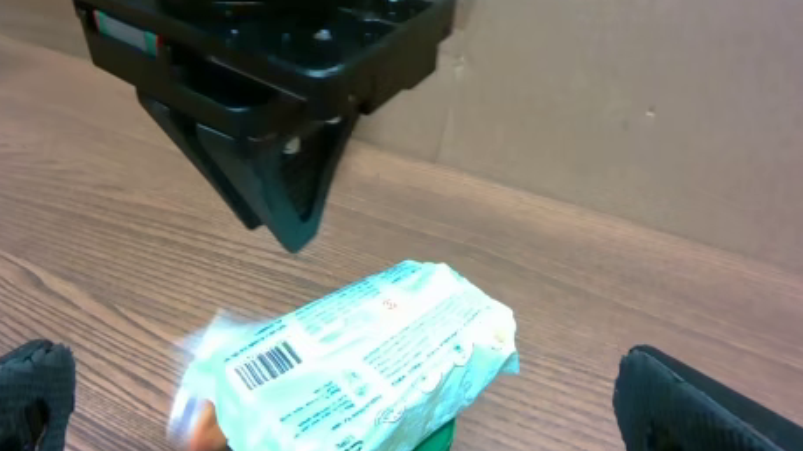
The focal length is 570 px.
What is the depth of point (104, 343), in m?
0.34
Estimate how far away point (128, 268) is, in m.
0.41
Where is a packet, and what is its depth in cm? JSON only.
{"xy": [326, 385], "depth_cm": 19.7}
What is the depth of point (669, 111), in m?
0.54
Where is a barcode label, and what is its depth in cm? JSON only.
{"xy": [279, 359], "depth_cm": 20.5}
